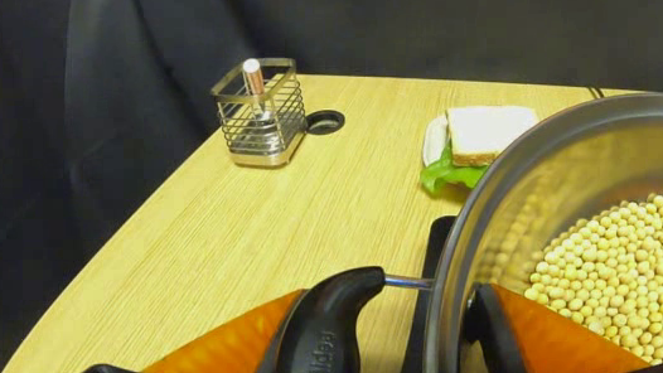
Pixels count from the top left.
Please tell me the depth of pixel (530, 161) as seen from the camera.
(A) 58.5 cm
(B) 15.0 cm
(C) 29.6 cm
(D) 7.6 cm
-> B
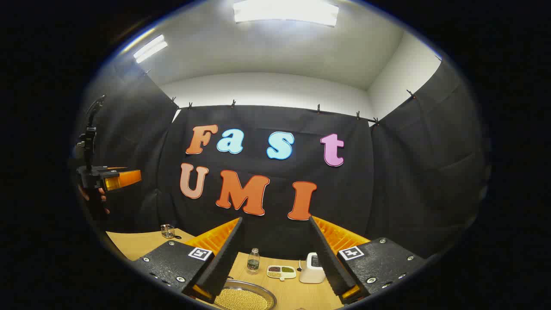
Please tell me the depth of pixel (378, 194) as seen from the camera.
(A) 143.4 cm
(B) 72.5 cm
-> B
